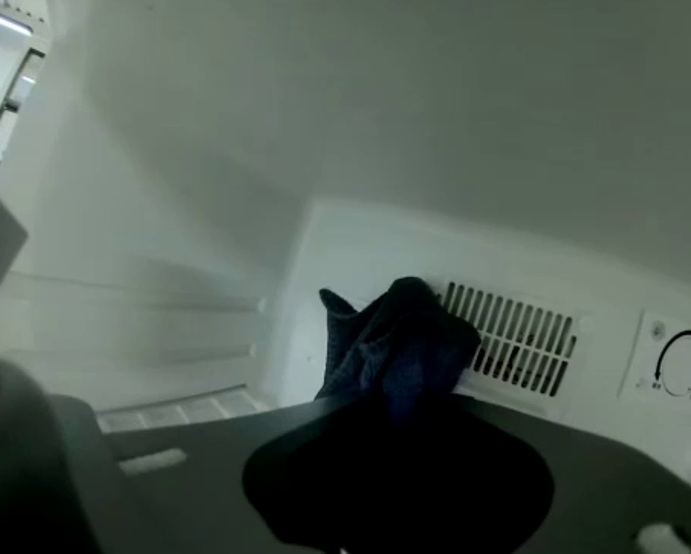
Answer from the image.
The spot at <311, 100> has a depth from the camera of 6.9 cm.
From the look of it, the slotted vent grille at <519, 340> is 10.0 cm from the camera.
Depth-wise, of the spot at <364, 95> and the dark blue crumpled cloth at <392, 343>, the nearer is the spot at <364, 95>.
Measured from the camera, the spot at <535, 294> is 9.6 cm away.
Between the spot at <558, 335> and the spot at <534, 170>, the one that lies farther from the camera is the spot at <558, 335>.
From the lens, the spot at <529, 143> is about 4.5 cm away.
From the lens, the spot at <549, 207> is about 6.9 cm away.
